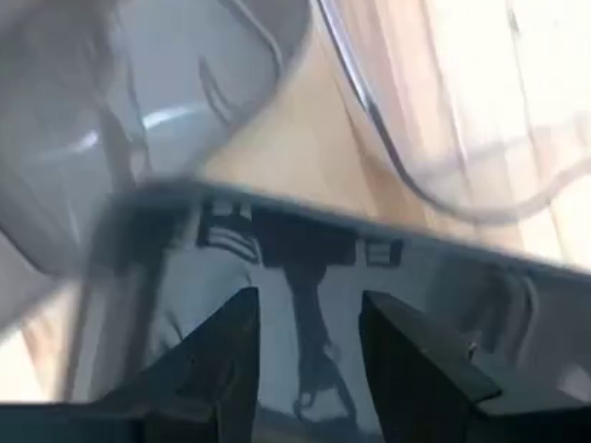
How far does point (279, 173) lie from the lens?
0.251m

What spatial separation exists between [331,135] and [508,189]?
10.0 cm

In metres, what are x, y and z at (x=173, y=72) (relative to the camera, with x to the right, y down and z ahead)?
(-0.065, -0.079, 0.244)

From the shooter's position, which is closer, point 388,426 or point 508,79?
point 388,426

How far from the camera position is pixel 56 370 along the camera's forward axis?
25.7 centimetres

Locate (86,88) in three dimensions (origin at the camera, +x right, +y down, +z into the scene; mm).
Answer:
(-112, -71, 243)

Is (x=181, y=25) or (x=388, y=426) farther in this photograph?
(x=181, y=25)

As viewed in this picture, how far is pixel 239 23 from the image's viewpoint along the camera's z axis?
243 mm

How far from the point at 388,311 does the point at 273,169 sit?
167mm

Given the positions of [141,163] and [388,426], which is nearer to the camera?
[388,426]

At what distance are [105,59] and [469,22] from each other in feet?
0.630

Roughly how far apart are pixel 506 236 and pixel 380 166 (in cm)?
8.0

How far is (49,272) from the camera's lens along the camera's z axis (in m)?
0.251

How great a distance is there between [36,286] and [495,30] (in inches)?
11.17

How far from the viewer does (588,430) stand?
43 mm

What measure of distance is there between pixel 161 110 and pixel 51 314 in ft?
0.426

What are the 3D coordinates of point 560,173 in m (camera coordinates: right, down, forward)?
(0.142, -0.026, 0.257)

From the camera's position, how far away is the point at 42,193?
247 millimetres

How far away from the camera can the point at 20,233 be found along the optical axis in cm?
24.9

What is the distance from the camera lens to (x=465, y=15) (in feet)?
0.807

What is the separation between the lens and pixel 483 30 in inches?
9.73
